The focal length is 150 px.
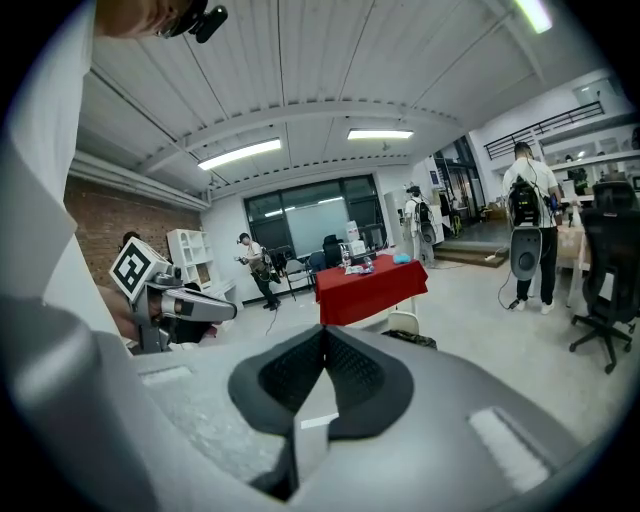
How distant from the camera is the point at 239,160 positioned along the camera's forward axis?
237.6 cm

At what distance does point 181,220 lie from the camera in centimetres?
241.3

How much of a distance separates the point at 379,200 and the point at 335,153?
175.0cm

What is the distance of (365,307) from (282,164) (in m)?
3.304

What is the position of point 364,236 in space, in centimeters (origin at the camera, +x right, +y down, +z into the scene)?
(119.9, -42.7, 408.7)

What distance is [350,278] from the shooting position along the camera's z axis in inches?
44.19

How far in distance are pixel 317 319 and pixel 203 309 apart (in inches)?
86.73

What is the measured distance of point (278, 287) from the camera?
11.407ft

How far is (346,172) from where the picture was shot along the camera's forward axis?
3642 millimetres

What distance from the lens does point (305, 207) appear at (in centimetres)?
384.0

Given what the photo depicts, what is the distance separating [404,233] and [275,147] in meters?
3.245

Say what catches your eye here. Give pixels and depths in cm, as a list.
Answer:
- red desk [369,287]: 105.0 cm

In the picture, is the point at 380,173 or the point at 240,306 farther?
the point at 380,173

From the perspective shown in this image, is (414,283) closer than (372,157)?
Yes

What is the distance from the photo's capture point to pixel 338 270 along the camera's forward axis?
1.452 meters

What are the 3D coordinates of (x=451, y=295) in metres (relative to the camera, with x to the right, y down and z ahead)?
(1.771, 0.595, 1.638)

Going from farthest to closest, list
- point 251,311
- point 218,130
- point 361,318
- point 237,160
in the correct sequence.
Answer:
point 251,311 > point 237,160 > point 218,130 > point 361,318

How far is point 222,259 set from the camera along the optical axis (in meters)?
3.243
